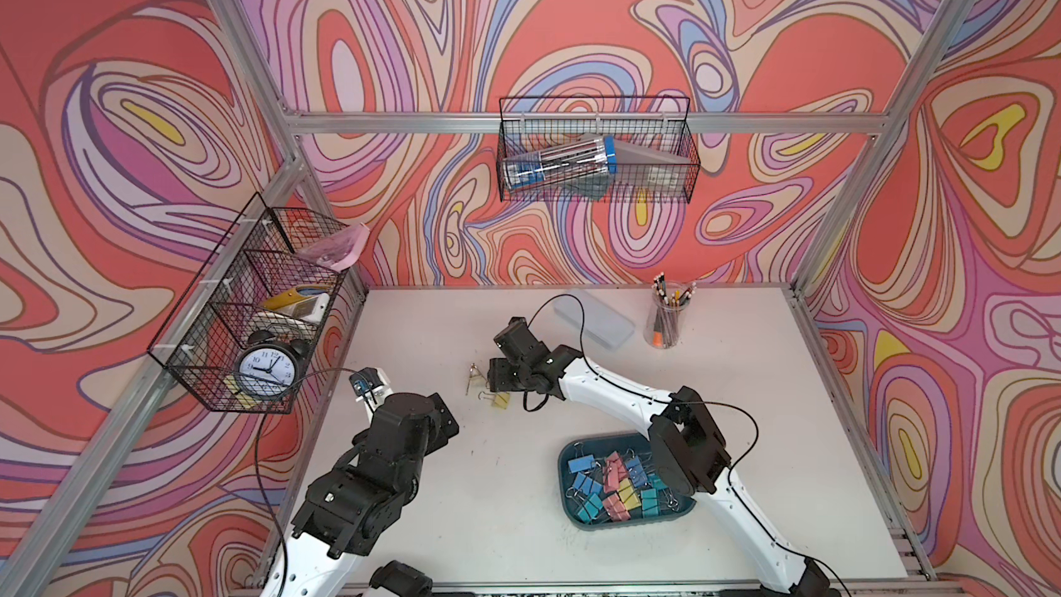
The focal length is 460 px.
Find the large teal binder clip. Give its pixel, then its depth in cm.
(648, 499), 85.7 cm
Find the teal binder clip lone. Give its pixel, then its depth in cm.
(590, 509), 84.1 cm
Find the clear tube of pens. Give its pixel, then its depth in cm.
(598, 154), 79.8 cm
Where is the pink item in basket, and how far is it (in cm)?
(338, 248), 78.9 cm
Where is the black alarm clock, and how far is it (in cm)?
(267, 368), 68.8 cm
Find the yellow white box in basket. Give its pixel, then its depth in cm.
(308, 301), 75.9 cm
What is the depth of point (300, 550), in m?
0.44
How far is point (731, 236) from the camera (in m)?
1.16
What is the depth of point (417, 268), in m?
1.22
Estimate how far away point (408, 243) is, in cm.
115.7
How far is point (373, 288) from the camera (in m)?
1.25
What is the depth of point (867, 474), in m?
0.92
